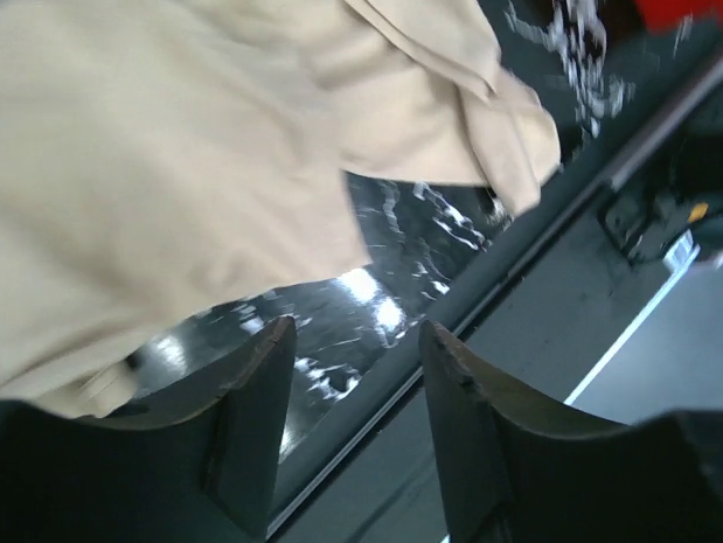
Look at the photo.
**Question:** At what distance from the camera does the tan t-shirt located at <162, 164> appear (cm)? Roughly is fine. Don't use digits.
**Answer:** Twenty-six centimetres

